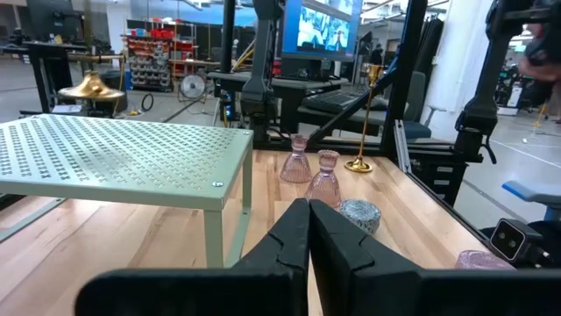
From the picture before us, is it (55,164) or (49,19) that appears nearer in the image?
(55,164)

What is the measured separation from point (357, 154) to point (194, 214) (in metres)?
0.466

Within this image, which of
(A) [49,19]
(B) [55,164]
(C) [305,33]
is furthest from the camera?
(A) [49,19]

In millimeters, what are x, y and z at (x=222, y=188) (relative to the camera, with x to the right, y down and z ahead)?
(-51, 23, 240)

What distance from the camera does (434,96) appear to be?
10.808ft

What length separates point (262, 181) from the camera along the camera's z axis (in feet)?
1.798

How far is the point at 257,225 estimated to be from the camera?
1.372 ft

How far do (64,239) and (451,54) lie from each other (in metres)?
3.687

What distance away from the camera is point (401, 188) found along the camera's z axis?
22.13 inches

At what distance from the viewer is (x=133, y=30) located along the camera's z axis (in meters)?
3.578

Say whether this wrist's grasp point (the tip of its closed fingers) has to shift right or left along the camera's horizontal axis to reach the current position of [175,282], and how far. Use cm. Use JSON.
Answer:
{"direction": "left", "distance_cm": 2.3}

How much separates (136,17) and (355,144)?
385.7cm

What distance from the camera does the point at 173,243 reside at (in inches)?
14.67

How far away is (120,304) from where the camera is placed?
0.036 meters

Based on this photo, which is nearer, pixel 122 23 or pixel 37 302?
pixel 37 302

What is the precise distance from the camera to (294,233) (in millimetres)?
75

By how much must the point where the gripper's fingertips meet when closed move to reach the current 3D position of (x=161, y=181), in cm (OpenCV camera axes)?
(-11.4, -0.1, 13.4)

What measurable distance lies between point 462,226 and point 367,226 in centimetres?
19.0

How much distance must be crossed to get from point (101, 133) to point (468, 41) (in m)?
3.593

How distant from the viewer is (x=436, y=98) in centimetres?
326.9

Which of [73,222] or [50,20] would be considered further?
[50,20]

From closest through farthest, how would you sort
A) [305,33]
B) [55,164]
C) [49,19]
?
[55,164] < [305,33] < [49,19]

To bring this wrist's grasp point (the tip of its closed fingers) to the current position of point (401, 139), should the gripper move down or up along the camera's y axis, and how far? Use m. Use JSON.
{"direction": "up", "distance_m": 0.072}

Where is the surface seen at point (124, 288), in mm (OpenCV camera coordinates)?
(-20, 16, 35)

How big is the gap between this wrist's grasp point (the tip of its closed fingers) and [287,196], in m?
0.398

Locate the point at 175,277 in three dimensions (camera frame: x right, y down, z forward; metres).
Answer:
(-0.013, 0.015, 0.035)

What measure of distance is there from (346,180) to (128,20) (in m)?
4.038
